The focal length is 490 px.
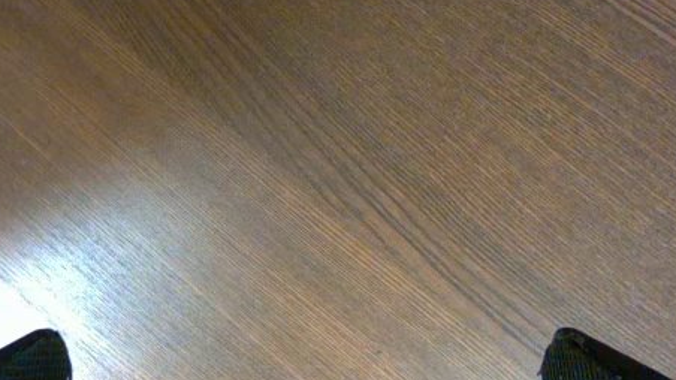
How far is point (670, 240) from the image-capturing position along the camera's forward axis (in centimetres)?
25.0

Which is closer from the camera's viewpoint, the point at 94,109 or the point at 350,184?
the point at 350,184

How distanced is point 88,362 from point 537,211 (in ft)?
1.019

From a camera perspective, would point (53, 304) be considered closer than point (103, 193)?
No

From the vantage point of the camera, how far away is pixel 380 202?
0.276m

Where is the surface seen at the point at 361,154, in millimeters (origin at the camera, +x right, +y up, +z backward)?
(13, 20, -274)

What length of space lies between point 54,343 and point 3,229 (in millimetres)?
307

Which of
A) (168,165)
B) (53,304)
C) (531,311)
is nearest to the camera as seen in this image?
(531,311)

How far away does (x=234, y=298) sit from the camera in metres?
0.304

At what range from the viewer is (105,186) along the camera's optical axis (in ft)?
1.019

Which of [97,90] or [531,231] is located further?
[97,90]

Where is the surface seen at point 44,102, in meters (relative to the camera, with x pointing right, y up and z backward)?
(-0.196, 0.058, -0.311)

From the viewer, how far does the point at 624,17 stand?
23.9 centimetres

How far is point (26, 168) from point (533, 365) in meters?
0.344

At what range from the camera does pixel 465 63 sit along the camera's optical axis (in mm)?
256

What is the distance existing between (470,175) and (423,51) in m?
0.071

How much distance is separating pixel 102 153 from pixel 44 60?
0.073 m

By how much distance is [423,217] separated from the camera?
0.273 m

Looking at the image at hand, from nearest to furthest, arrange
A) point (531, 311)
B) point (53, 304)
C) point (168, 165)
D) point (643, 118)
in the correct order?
point (643, 118) < point (531, 311) < point (168, 165) < point (53, 304)

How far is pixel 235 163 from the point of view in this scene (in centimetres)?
29.0

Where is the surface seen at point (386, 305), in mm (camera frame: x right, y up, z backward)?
(28, -67, -285)

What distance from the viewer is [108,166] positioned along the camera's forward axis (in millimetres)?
308

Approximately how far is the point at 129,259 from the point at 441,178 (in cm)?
20.7
